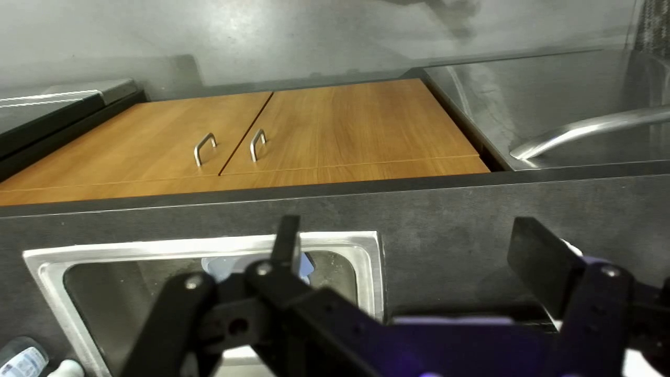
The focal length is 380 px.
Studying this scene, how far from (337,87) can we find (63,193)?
0.804m

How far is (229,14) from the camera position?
1223 millimetres

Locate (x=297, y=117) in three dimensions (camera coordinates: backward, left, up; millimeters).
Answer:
(-960, 97, 179)

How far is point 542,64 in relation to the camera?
1.096m

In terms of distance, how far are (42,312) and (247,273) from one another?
28.57 inches

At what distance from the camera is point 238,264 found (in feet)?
2.294

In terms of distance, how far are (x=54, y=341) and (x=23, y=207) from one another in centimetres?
25.9

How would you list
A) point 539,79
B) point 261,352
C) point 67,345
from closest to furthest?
point 261,352 → point 67,345 → point 539,79

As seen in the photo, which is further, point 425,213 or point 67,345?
point 67,345

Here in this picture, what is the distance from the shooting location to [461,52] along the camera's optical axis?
1263mm

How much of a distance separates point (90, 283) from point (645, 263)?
2.953 ft

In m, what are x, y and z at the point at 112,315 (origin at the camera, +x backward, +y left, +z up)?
(-0.741, 0.430, -0.245)

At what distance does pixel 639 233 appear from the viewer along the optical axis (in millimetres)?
536

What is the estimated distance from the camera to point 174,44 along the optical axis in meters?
1.269

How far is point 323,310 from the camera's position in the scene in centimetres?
8.9

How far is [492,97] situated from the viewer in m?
0.841

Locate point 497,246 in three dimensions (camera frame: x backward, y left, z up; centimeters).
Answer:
(-55.3, -23.2, -8.4)

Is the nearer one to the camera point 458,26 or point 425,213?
point 425,213

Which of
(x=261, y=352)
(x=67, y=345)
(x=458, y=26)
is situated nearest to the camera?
(x=261, y=352)

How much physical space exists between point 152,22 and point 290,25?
0.442 m

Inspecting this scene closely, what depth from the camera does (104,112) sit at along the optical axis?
1.111m

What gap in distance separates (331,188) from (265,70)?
89.4cm

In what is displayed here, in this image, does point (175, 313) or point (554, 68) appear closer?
point (175, 313)
